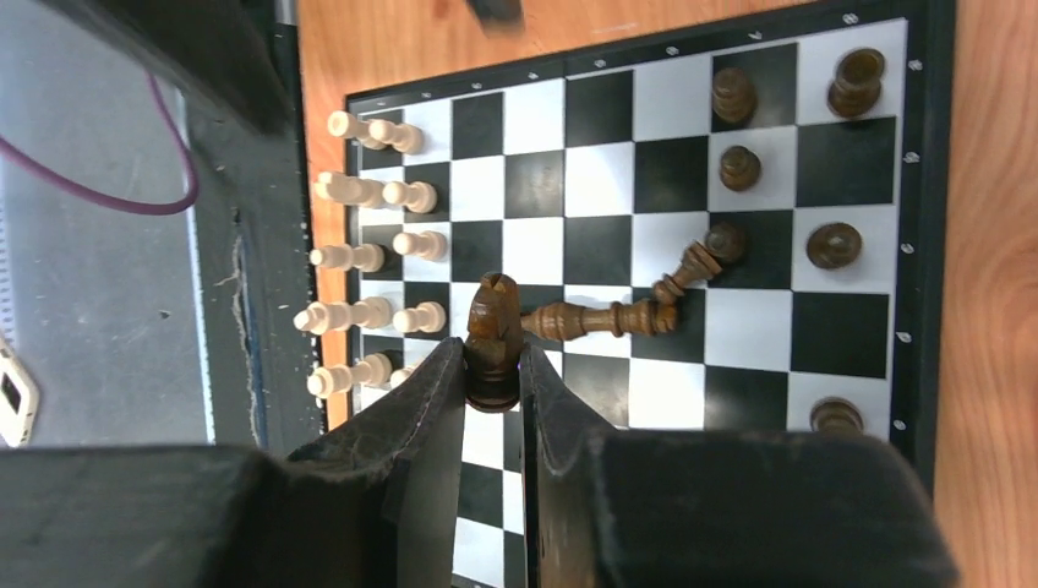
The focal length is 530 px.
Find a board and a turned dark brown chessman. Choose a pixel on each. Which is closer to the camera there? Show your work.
Board: at (578, 137), depth ~ 24.0 cm
Turned dark brown chessman: at (856, 88), depth ~ 16.6 cm
Compare the depths: 16.6 < 24.0
Closer: turned dark brown chessman
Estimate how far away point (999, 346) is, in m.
0.19
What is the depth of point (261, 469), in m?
0.04
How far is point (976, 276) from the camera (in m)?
0.19
